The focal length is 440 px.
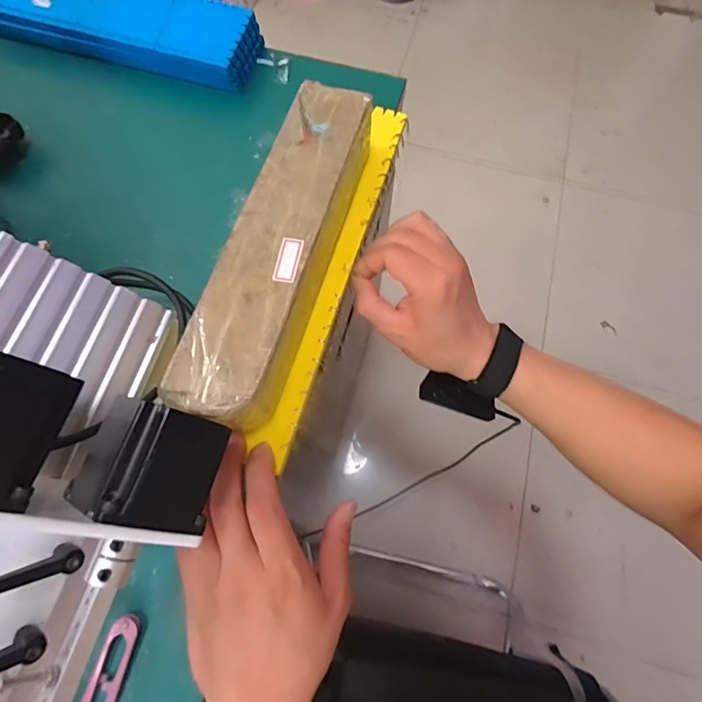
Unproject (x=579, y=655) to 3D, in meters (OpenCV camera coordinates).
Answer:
(0.475, 0.622, 0.949)

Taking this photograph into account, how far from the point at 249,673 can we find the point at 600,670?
0.97 meters

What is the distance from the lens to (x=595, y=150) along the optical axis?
1.21 metres

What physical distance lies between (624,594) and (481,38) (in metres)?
1.64

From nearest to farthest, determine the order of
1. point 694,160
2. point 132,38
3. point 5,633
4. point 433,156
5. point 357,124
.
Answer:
point 5,633 → point 357,124 → point 132,38 → point 694,160 → point 433,156

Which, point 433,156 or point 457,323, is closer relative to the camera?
point 457,323

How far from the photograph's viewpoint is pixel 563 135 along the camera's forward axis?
122.8cm

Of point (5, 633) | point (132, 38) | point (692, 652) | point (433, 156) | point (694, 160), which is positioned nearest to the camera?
point (5, 633)

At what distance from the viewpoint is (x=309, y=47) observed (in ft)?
5.33

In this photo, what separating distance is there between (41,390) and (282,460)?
0.17m

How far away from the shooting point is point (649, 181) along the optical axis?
1.14 metres

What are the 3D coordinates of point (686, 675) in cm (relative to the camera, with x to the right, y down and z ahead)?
(62.4, 59.5, 84.9)

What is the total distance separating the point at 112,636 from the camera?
317 millimetres

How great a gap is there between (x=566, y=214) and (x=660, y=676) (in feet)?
3.51

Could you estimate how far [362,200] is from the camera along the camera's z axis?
379 millimetres

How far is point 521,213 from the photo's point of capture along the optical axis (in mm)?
1347

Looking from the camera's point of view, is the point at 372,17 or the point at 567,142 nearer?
the point at 567,142

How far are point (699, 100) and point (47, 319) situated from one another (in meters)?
1.64

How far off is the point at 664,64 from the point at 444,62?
2.158ft

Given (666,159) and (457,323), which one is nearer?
(457,323)

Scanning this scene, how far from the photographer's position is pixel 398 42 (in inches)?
58.08

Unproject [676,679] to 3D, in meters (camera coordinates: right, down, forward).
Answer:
(0.611, 0.607, 0.857)

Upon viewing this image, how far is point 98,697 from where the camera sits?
12.10 inches
